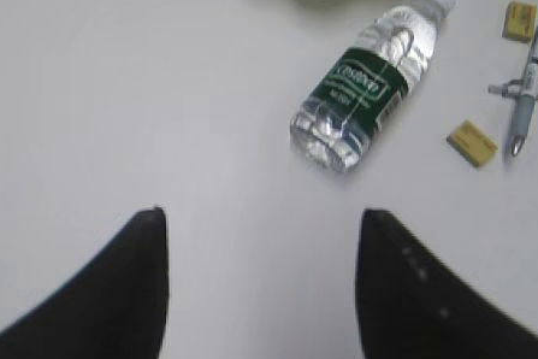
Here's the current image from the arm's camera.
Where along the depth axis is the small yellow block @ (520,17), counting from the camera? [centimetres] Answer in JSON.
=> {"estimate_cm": 50}
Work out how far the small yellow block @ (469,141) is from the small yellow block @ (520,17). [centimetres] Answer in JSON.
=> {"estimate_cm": 12}
